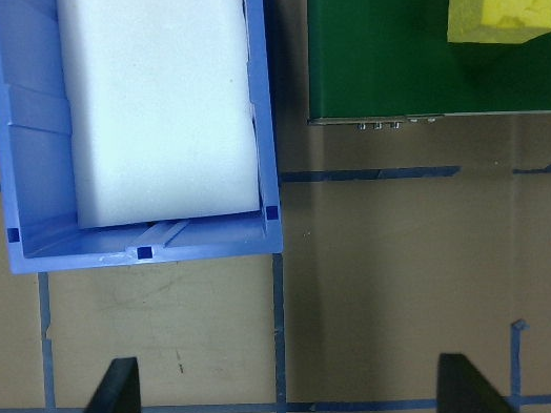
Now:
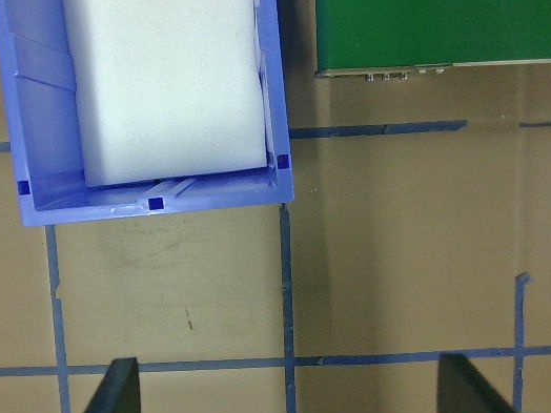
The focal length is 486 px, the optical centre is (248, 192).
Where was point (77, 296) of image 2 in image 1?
[68, 337]
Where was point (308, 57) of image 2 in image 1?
[302, 102]
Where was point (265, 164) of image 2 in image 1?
[258, 208]
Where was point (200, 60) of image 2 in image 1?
[194, 106]
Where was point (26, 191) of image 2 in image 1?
[16, 239]
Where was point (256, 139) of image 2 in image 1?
[249, 183]
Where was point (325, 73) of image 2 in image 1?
[317, 121]
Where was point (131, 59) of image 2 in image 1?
[127, 104]
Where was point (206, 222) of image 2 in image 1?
[199, 264]
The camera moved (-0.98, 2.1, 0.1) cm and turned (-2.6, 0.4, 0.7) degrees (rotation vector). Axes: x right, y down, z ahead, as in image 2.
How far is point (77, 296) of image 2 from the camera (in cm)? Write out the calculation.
Same point in image 1: (68, 337)
Lens distortion: small
With the camera's turn undone = (68, 337) rotated by (2.6, -0.4, -0.7) degrees = (68, 316)
Disparity in y = 316 − 296 = 20 px
Pixels from centre = 316 − 192 = 124 px
Depth = (focal length × move down − pixels from centre × move ahead) / disparity = (486 × 2.1 − 124 × 0.1) / 20 = (1020.6 − 12.4) / 20 = 1008.2 / 20 = 50.4 cm
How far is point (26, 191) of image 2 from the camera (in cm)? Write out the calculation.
Same point in image 1: (16, 239)
Lens distortion: small
With the camera's turn undone = (16, 239) rotated by (2.6, -0.4, -0.7) degrees = (13, 220)
Disparity in y = 220 − 191 = 29 px
Pixels from centre = 220 − 192 = 28 px
Depth = (focal length × move down − pixels from centre × move ahead) / disparity = (486 × 2.1 − 28 × 0.1) / 29 = (1020.6 − 2.8) / 29 = 1017.8 / 29 = 35.1 cm
